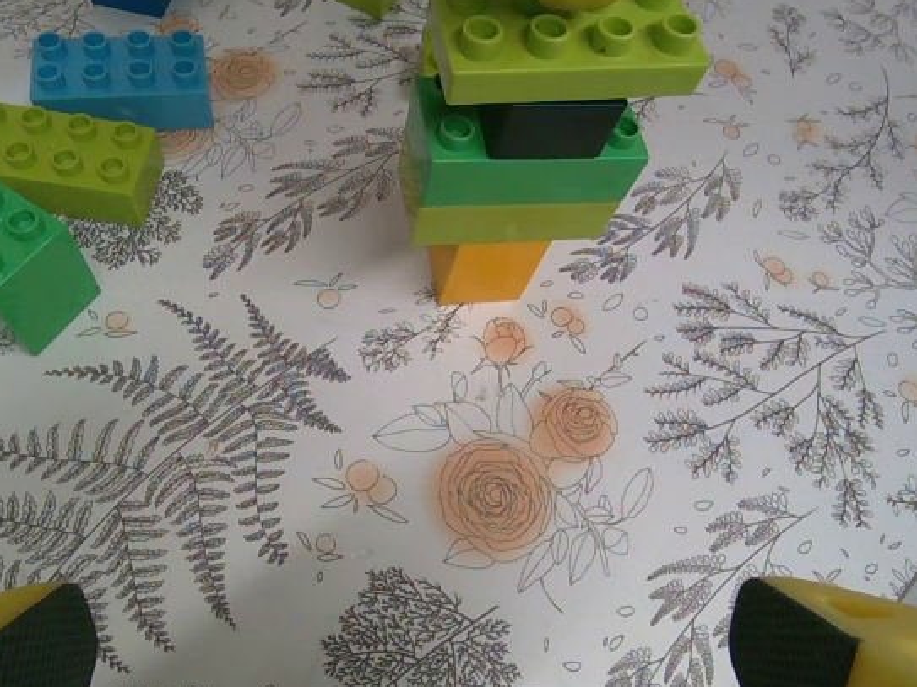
To pan the camera from the blue long brick at (122, 75) toward the black block at (526, 151), which way should it turn, right or left?
right
Suppose the robot is aiming for the black block at (526, 151) but is positioned above the blue long brick at (122, 75) by mistake. To fix this, should it move right or left?
right
Is pulling the lime crossbar brick at (561, 39) to the left in the photo a way to move it away from the lime long brick at (54, 157)?
no
Is the claim 'the lime long brick at (54, 157) is nearer the camera than the lime crossbar brick at (561, 39)' false?
yes
